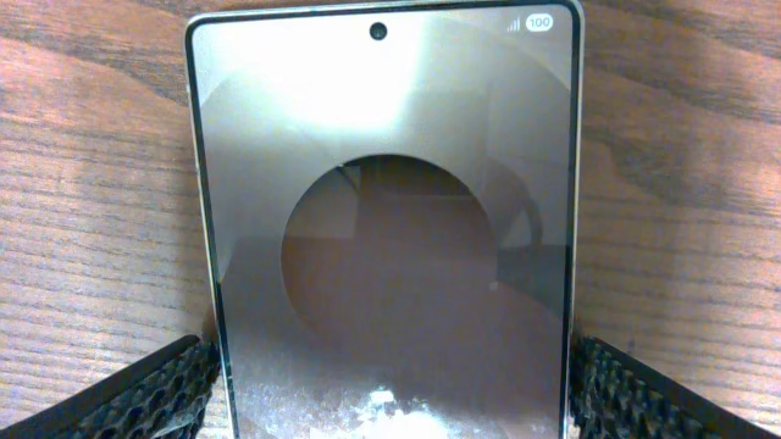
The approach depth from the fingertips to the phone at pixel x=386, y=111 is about 1.1 centimetres.
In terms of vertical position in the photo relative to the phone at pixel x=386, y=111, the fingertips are further down.
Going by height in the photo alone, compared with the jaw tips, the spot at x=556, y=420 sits lower.
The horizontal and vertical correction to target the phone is 0.1 centimetres to the left and 5.7 centimetres up.
